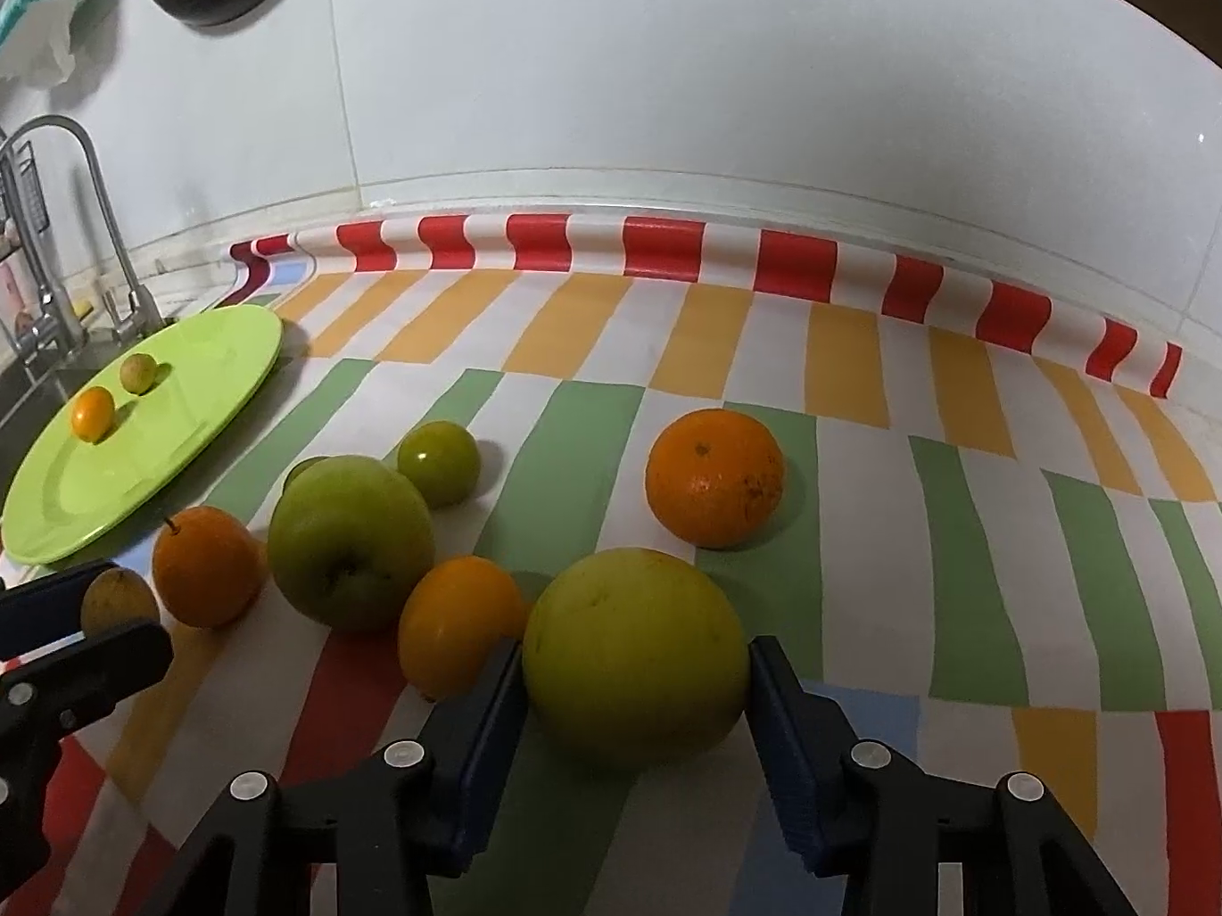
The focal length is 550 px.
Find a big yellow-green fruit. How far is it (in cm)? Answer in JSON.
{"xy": [635, 650], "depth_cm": 9.5}
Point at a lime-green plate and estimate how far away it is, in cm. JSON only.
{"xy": [214, 352], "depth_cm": 26.0}
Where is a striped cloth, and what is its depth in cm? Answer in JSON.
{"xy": [1011, 557], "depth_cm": 16.3}
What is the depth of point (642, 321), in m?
0.266
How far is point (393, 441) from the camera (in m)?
0.207
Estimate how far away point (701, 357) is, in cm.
24.4
